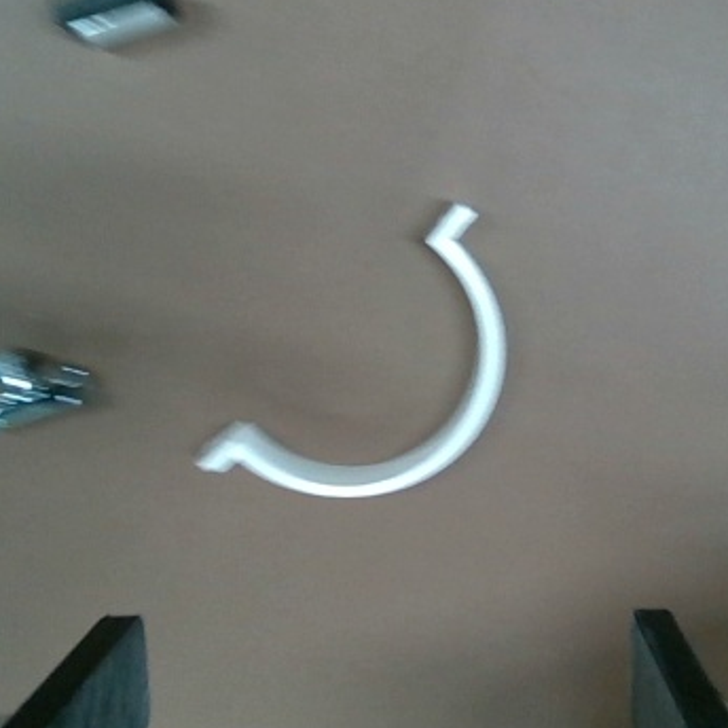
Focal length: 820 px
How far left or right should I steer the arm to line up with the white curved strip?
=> I need to move sideways to line up with the white curved strip, and the move is 0.099m to the left.
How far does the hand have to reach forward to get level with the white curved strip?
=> To be level with the white curved strip, the gripper must still advance 0.274m.
